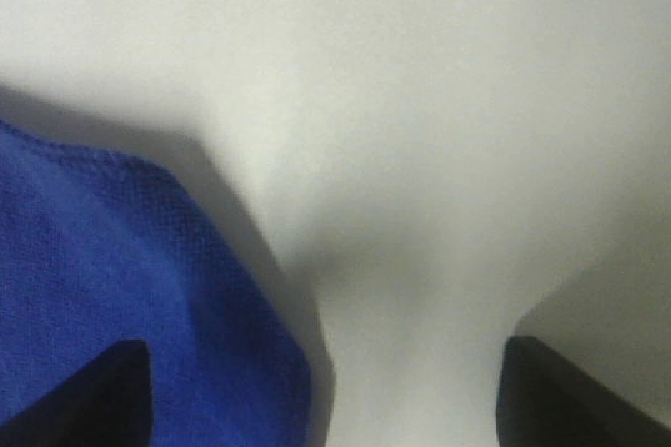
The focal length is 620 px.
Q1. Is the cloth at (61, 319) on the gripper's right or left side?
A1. left

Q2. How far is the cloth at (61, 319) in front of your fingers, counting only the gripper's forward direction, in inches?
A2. 1.6

